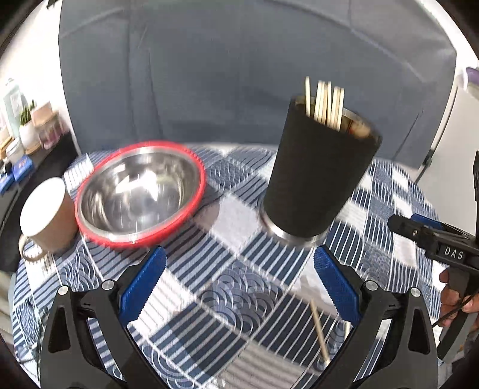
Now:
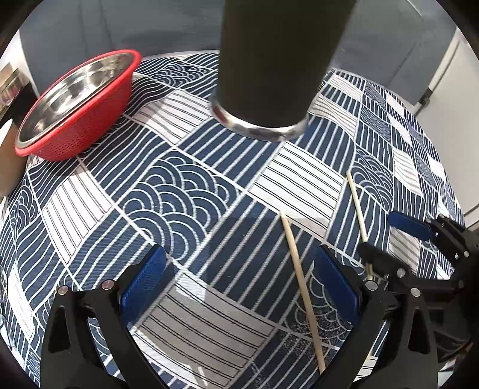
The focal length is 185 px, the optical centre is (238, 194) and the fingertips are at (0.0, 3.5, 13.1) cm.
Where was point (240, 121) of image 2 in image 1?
[282, 231]
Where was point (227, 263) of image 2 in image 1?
[277, 335]
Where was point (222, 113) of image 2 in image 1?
[267, 221]
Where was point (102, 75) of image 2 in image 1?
[162, 166]
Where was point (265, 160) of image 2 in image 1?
[301, 265]
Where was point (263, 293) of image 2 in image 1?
[298, 351]
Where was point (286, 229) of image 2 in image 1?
[313, 312]
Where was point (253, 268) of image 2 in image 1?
[292, 337]
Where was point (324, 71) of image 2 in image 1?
[349, 191]
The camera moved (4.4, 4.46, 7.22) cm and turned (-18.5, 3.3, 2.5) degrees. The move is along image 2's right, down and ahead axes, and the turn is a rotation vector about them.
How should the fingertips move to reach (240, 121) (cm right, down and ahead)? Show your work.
In image 1: (282, 231)
Lens distortion: too large to triangulate
Depth by eye ≈ 16.8 cm
Right of the camera ≈ 0.2 cm
Down from the camera ≈ -7.1 cm
Offset = (right, down, depth) - fingertips = (0.2, -7.1, 16.8) - (0.0, 3.5, 13.1) = (0.2, -10.6, 3.7) cm
Is that point where the fingertips would close? no
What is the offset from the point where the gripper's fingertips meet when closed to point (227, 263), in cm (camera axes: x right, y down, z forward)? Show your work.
In image 1: (277, 335)
Lens distortion: too large to triangulate
Depth by eye ≈ 11.8 cm
Right of the camera ≈ -0.7 cm
Down from the camera ≈ 4.6 cm
Offset = (right, down, depth) - fingertips = (-0.7, 4.6, 11.8) - (0.0, 3.5, 13.1) = (-0.7, 1.1, -1.3) cm
Is that point where the fingertips would close? yes
